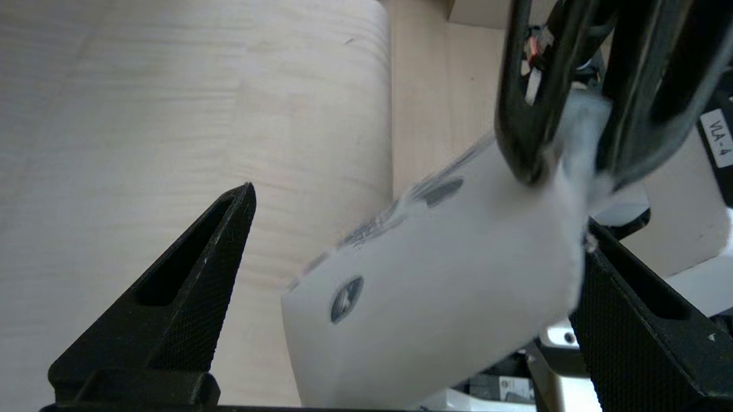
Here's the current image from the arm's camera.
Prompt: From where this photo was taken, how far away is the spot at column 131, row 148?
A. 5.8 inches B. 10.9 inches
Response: B

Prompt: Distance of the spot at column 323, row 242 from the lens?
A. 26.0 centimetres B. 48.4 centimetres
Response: A

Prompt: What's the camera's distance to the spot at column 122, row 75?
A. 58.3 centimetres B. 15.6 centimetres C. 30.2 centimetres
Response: C

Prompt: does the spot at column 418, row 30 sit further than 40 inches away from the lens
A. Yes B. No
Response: A

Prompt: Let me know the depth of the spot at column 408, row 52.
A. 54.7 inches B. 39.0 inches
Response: A

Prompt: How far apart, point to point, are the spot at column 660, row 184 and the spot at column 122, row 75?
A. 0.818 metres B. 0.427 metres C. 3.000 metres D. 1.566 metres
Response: B

